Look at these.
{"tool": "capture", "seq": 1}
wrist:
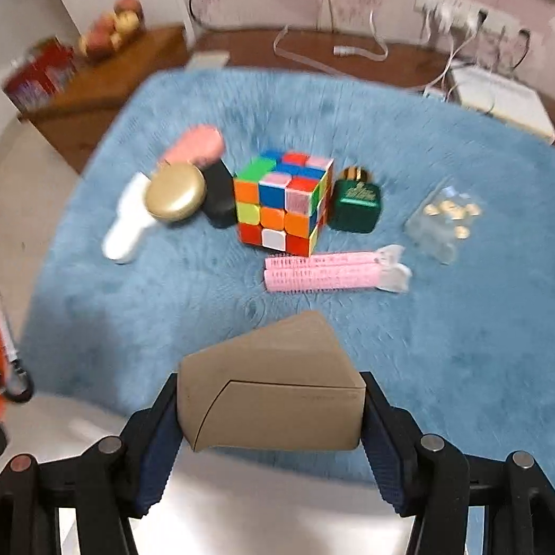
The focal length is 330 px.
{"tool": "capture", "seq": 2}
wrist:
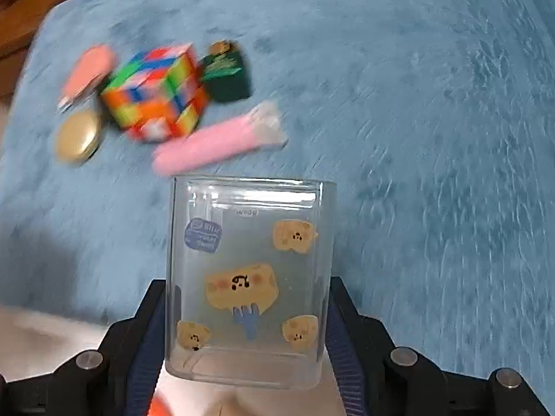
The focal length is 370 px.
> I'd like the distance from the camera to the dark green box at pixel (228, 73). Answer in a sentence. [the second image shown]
The distance from the camera to the dark green box at pixel (228, 73) comes out to 0.270 meters.
